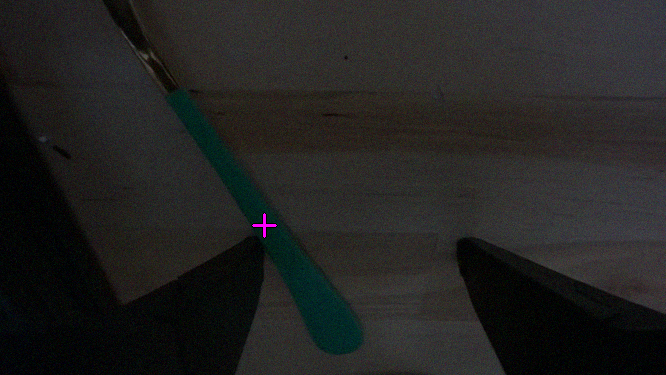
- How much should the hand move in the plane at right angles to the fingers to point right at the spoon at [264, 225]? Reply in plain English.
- I'd say 0.031 m to the left and 0.013 m up.
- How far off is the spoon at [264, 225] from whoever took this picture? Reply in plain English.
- It's about 0.097 m away.
